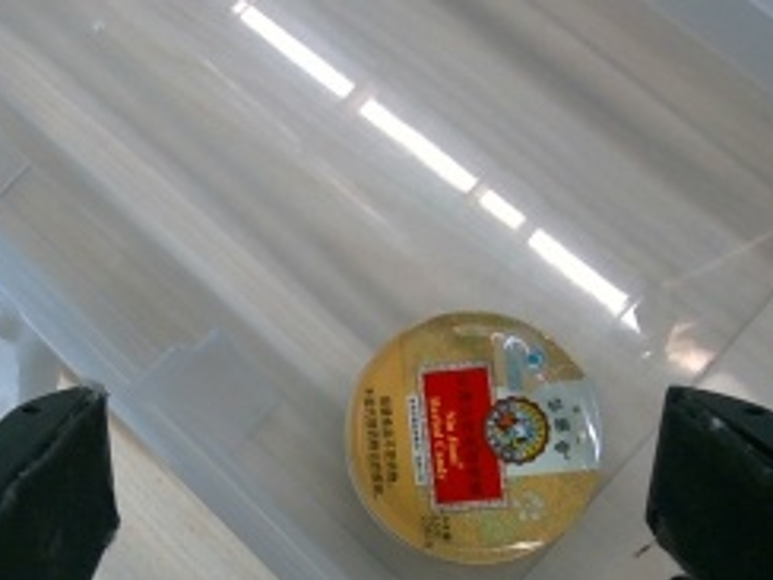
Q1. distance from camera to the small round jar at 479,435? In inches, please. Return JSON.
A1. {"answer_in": 7.2}

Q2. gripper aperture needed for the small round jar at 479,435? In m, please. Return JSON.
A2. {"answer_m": 0.066}

